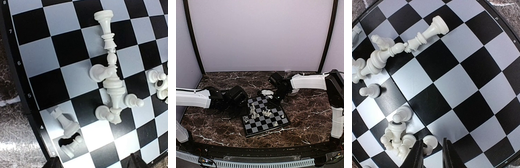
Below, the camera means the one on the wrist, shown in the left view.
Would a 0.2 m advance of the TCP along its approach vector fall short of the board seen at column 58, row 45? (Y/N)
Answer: N
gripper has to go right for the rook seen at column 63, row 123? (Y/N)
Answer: N
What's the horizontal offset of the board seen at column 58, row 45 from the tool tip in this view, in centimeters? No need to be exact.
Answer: 3 cm to the left
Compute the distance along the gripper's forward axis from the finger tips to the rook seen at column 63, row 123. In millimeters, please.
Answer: 52 mm
